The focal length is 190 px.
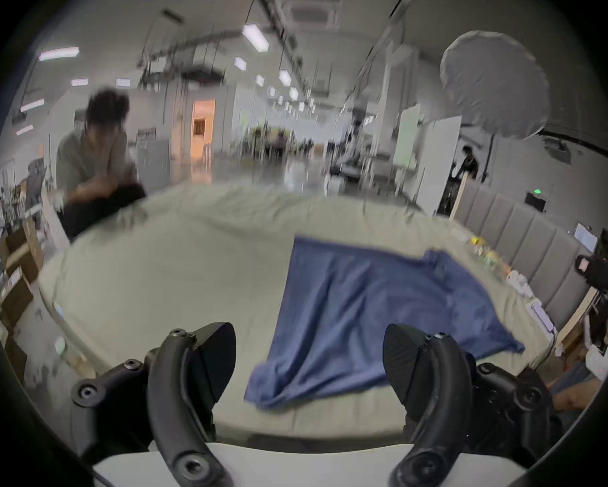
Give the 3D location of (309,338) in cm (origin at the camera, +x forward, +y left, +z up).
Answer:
(29.8, -0.9, -16.2)

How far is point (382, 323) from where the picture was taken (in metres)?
0.343

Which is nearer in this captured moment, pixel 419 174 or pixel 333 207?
pixel 333 207

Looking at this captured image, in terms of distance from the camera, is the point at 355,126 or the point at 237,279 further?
the point at 355,126

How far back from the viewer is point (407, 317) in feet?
1.178

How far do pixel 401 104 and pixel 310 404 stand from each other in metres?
7.094

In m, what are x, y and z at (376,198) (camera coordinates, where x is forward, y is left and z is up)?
(3.293, -1.340, 0.832)

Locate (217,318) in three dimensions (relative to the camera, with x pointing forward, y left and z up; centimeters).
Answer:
(30.7, 15.9, -13.7)

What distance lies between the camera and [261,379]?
225mm

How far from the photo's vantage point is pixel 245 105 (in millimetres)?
5802

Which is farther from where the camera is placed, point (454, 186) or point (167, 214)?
point (454, 186)

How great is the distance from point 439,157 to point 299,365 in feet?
11.719

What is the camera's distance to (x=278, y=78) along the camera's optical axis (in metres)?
5.611

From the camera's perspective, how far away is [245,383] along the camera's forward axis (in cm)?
21.7

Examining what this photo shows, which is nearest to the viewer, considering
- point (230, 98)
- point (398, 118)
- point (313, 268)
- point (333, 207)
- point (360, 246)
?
point (313, 268)

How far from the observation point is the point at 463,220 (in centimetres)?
101.7

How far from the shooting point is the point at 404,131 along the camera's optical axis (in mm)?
3561

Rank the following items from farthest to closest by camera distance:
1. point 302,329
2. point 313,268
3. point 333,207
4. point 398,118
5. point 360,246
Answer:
point 398,118
point 333,207
point 360,246
point 313,268
point 302,329

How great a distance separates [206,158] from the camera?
5.636 meters

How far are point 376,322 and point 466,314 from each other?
269 mm

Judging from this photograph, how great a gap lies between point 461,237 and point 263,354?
3.692 feet

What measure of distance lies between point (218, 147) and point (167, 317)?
7.638 meters

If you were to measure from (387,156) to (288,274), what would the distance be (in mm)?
4405
